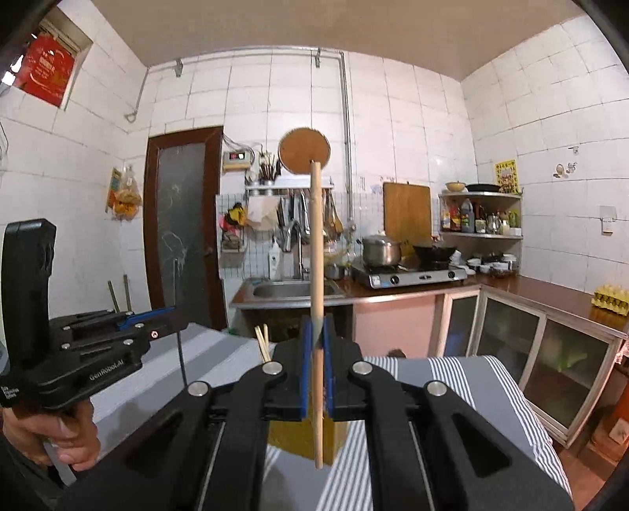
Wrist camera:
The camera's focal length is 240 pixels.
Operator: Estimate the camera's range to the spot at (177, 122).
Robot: 143 centimetres.
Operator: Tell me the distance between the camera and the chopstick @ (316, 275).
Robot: 12 centimetres.
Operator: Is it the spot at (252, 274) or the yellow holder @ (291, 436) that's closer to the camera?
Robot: The yellow holder @ (291, 436).
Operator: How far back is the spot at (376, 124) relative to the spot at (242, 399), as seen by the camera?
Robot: 160 centimetres.
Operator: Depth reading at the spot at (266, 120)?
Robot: 154 centimetres.
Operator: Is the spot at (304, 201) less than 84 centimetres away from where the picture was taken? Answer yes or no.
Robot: No.
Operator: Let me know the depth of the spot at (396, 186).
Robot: 172 centimetres.
